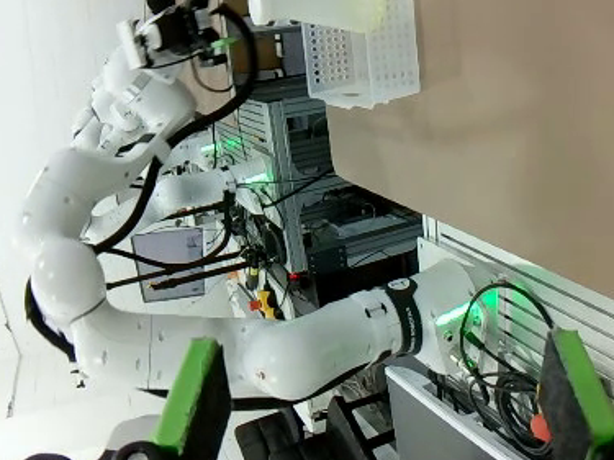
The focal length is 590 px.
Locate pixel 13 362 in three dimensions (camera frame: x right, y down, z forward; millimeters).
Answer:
(-2318, 1062, 4260)

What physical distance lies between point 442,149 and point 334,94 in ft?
0.623

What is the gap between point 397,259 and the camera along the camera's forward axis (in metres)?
2.587

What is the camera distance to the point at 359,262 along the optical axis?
225.8cm

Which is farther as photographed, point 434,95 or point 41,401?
point 41,401

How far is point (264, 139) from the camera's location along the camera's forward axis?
1.930m

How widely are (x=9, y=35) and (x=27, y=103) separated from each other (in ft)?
1.718

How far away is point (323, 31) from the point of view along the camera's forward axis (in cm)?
85.1

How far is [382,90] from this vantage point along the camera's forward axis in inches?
27.33

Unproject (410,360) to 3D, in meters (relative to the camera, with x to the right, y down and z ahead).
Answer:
(0.212, 0.275, 1.216)

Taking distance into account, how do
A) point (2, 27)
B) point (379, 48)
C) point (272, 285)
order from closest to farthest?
point (379, 48)
point (272, 285)
point (2, 27)

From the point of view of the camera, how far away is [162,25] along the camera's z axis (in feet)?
2.851

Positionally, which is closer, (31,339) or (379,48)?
(379,48)

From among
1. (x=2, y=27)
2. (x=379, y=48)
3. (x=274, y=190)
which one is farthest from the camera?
(x=2, y=27)

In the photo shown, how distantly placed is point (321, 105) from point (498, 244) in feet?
4.710

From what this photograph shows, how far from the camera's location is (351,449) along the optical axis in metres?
2.518

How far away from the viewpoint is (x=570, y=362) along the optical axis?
0.424 ft

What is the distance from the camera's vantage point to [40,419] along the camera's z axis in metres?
3.708

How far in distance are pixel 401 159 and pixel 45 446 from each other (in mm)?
3607

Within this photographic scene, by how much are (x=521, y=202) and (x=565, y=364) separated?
19.38 inches

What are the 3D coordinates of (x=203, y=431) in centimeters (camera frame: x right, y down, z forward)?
(-2.4, 4.6, 13.0)

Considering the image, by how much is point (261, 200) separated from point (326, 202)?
19.53 inches

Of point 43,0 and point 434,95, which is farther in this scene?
point 43,0
